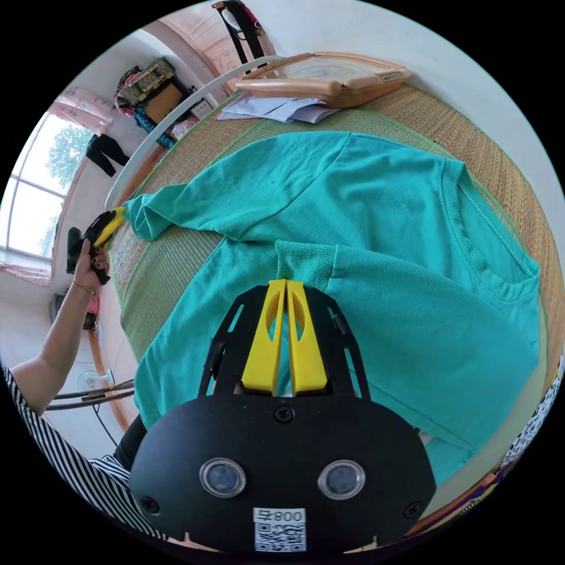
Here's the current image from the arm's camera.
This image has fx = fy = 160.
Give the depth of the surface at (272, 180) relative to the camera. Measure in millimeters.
It's roughly 216 millimeters from the lens.
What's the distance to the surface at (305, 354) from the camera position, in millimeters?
I'd say 70 millimeters.
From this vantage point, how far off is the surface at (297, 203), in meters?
0.196 meters from the camera.
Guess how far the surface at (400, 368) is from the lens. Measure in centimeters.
13.1 centimeters, roughly.
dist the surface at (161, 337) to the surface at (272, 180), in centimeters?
Looks like 32.0 centimeters.
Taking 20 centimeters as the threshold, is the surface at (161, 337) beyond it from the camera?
yes
